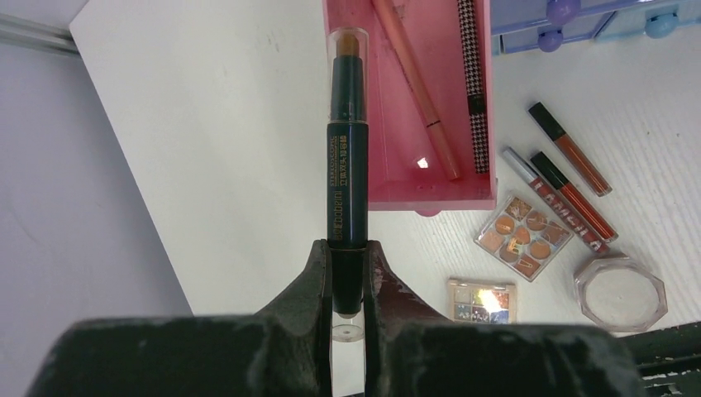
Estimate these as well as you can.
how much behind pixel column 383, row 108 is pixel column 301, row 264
Roughly 0.249 m
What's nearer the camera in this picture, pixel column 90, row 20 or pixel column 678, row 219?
Pixel column 678, row 219
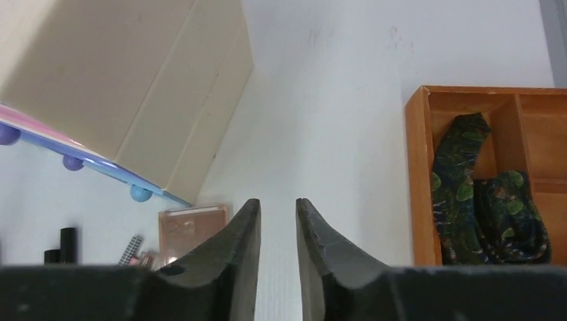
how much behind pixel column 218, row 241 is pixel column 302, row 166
Roughly 0.255 m
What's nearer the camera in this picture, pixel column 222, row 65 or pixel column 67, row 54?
Pixel column 67, row 54
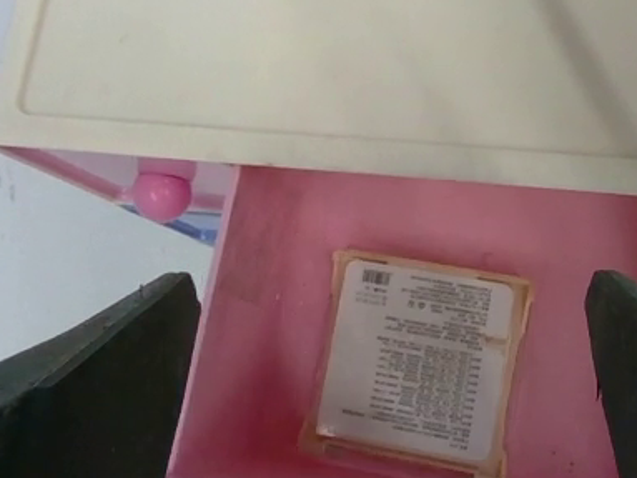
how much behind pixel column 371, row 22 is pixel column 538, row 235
Roughly 0.044 m
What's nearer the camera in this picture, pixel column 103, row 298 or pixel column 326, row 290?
Pixel column 326, row 290
